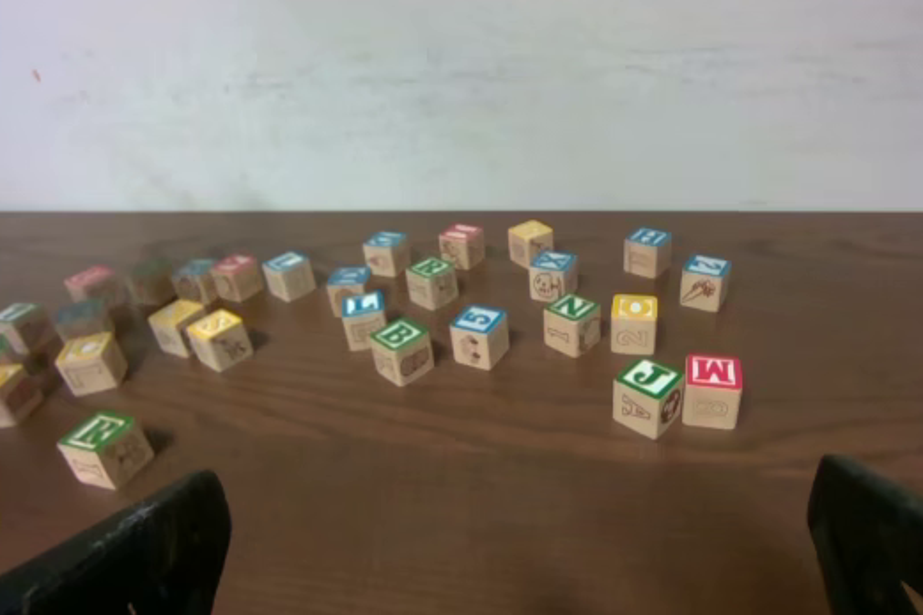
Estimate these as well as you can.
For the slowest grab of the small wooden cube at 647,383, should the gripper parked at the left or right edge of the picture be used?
Left

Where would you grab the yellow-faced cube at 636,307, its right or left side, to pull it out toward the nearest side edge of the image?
Right

